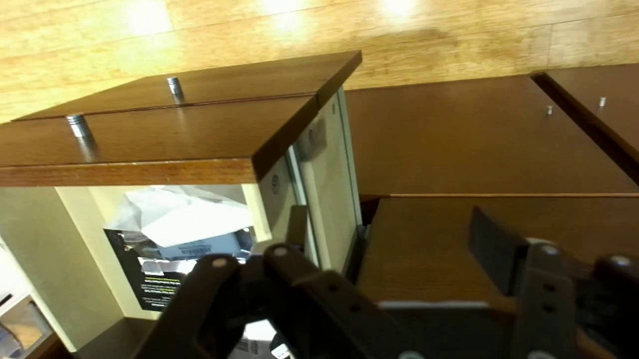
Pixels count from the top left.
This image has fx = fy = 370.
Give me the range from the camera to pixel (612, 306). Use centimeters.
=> 11.2 cm.
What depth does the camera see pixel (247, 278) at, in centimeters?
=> 11.2 cm.
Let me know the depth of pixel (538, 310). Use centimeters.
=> 8.5 cm.
